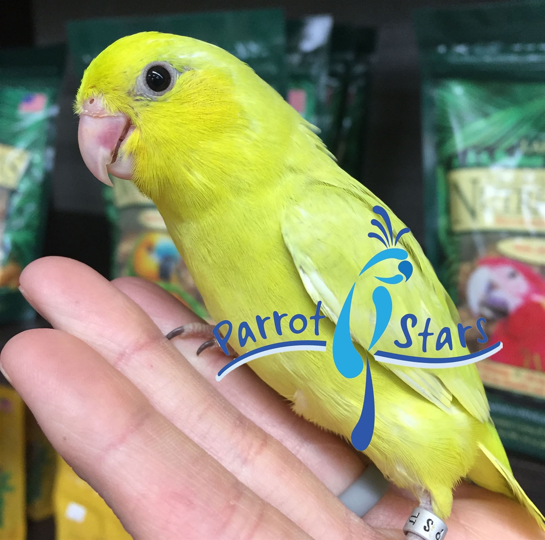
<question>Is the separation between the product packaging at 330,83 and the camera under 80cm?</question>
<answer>Yes.</answer>
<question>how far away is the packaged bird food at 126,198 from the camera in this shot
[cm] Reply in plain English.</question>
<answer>Its depth is about 50.3cm.</answer>
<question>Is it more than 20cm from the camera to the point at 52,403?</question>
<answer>Yes.</answer>
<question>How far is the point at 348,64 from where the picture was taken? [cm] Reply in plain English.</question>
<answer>The point at 348,64 sits about 49.9cm away.</answer>
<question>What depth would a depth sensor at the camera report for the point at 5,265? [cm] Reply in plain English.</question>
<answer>It's 52.1cm away.</answer>
